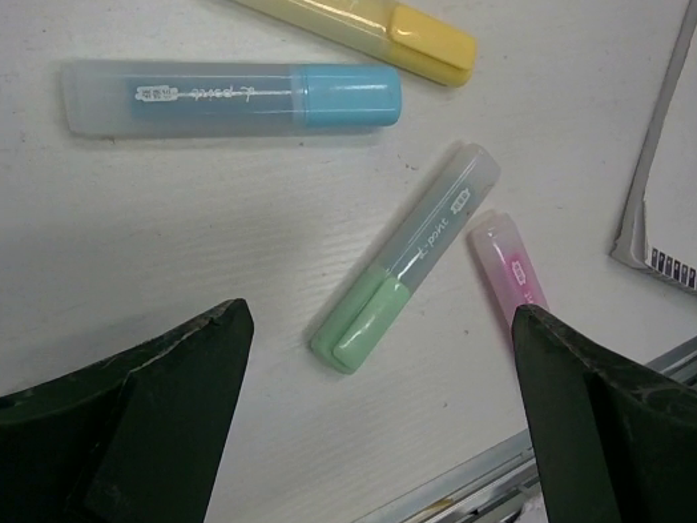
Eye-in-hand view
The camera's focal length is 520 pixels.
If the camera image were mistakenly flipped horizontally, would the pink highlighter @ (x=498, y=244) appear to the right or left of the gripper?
left
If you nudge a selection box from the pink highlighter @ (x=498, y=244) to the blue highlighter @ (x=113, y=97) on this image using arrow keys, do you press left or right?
left
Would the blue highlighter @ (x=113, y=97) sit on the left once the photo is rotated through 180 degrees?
no
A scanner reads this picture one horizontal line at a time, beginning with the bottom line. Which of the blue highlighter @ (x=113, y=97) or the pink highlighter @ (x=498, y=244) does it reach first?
the pink highlighter
